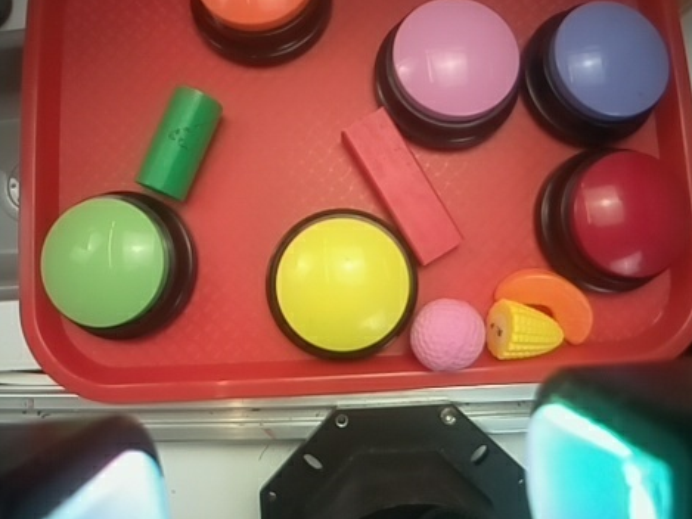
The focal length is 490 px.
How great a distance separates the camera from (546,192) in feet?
0.98

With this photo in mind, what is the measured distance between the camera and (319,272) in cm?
26.7

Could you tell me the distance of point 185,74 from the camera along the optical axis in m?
0.31

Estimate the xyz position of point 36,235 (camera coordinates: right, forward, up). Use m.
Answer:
(-0.190, 0.292, 0.015)

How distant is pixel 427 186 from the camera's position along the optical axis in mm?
296

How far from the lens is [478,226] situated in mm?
308

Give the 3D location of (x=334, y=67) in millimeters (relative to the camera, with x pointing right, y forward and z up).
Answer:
(-8, 315, 125)

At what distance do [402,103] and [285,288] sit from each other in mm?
130

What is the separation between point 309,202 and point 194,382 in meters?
0.13

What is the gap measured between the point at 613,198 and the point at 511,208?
0.195 feet

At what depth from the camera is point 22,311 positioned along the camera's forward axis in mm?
288

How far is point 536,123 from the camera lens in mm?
313

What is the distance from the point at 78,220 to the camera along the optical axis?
265 mm

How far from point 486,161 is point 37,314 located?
0.29 metres

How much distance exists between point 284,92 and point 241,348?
0.17 meters

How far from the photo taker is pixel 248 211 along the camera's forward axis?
307 mm

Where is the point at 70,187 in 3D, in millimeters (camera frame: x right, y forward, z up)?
(-176, 307, 46)

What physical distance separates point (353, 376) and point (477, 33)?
0.21 m
